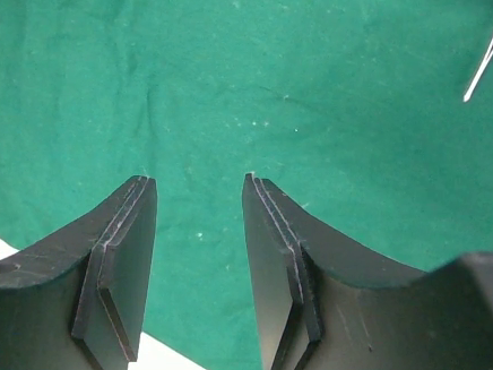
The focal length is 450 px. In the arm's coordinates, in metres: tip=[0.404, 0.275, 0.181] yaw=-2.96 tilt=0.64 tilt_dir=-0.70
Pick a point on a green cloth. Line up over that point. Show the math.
Green cloth: at (206, 19)
Going straight down, the gripper lands at: (305, 63)
Gap right in the picture ≈ -0.070 m
Gap up in the picture ≈ 0.023 m
Picture right, in the arm's axes = (cos(yaw), sin(yaw)) = (cos(-2.96), sin(-2.96)) = (-0.984, -0.181)
Picture up, in the arm's axes = (-sin(yaw), cos(yaw)) = (0.181, -0.984)
Move = gap right × picture right + gap up × picture up = -0.070 × (-0.984, -0.181) + 0.023 × (0.181, -0.984) = (0.073, -0.010) m
Goal = tip + move = (0.404, 0.275) + (0.073, -0.010) = (0.477, 0.265) m
Distance to move = √(0.073² + (-0.010)²) = 0.074 m
Lined up to begin with (within 0.02 m)? 0.074 ≥ 0.02, so no
